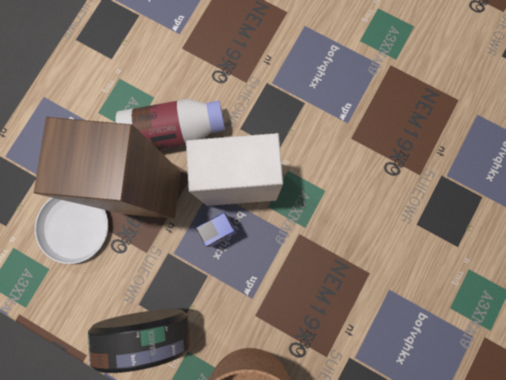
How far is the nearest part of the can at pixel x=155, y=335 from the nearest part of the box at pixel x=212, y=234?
6.1cm
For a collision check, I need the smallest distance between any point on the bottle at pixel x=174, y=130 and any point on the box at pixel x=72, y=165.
0.8cm
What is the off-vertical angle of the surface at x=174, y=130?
57°
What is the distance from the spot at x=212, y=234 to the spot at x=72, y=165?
14.5cm
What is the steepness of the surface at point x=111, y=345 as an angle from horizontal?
16°
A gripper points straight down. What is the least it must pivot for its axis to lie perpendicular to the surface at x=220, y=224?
0°
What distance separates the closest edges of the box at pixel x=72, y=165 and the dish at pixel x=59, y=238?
1.1cm
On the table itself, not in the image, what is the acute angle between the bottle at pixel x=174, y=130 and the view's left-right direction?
10°
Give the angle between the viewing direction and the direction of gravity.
8°
